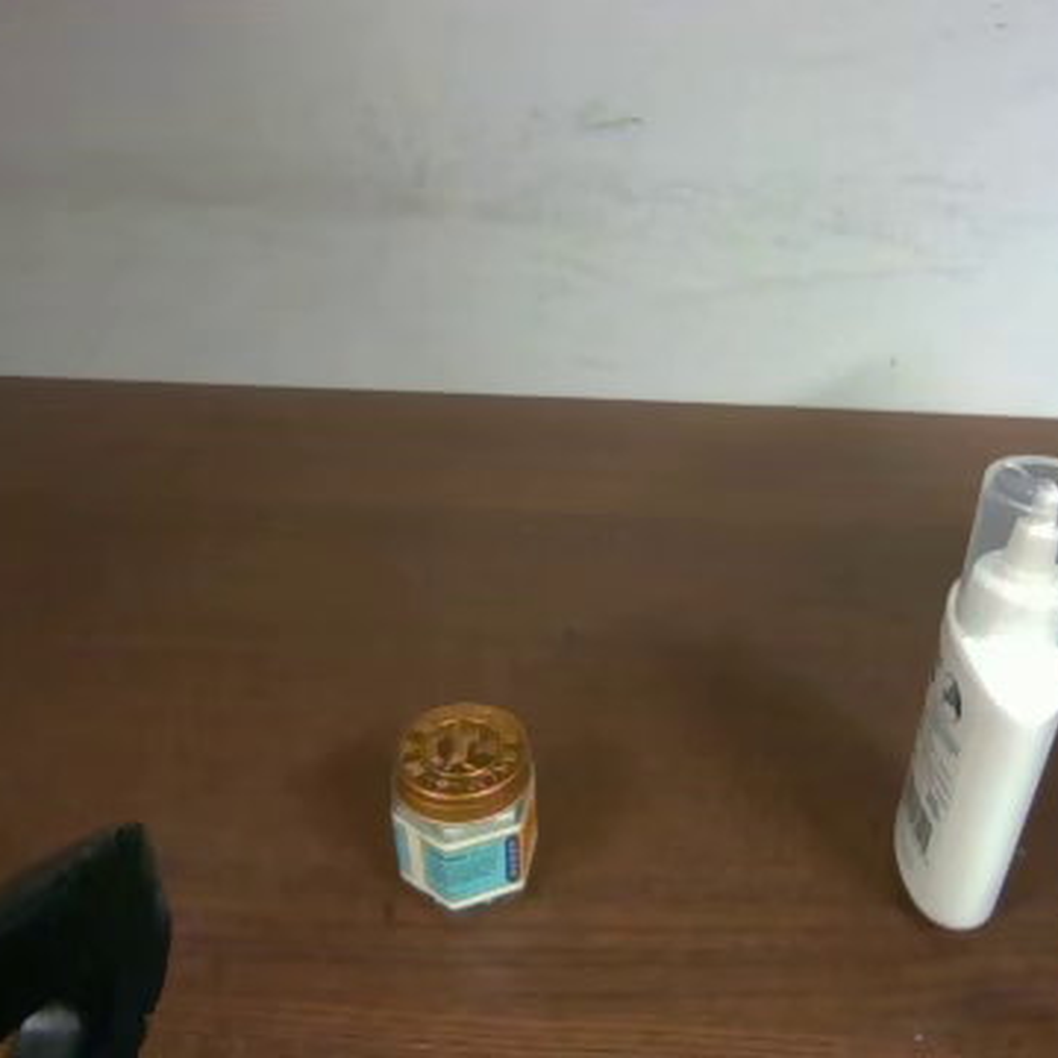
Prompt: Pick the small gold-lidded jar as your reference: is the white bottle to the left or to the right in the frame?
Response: right

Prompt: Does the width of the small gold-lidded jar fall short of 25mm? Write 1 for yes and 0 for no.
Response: 0

